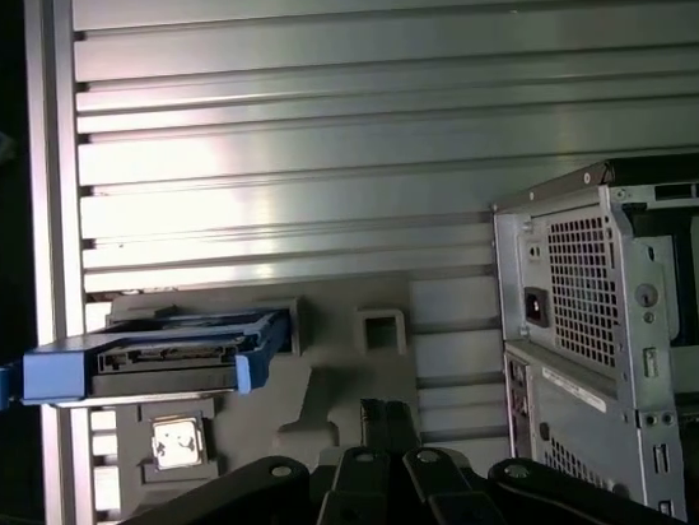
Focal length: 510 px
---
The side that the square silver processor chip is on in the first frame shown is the left.
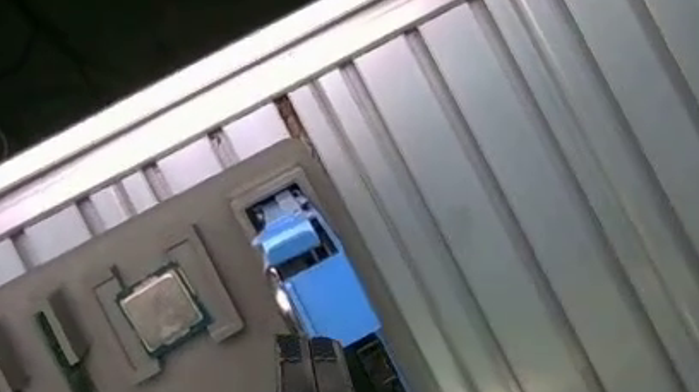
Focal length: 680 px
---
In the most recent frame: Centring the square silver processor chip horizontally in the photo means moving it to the right.
